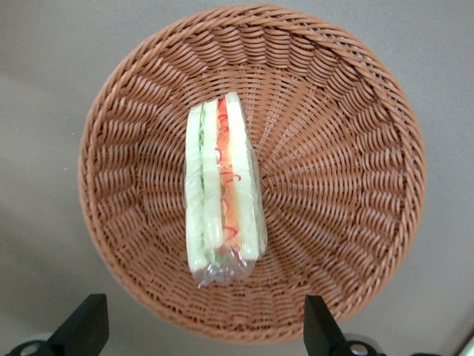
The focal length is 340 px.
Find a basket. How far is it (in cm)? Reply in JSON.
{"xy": [344, 153], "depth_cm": 30.8}
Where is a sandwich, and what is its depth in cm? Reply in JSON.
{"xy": [222, 184], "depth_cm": 23.8}
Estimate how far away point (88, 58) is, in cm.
32.1
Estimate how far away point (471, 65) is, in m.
0.30
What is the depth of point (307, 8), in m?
0.30
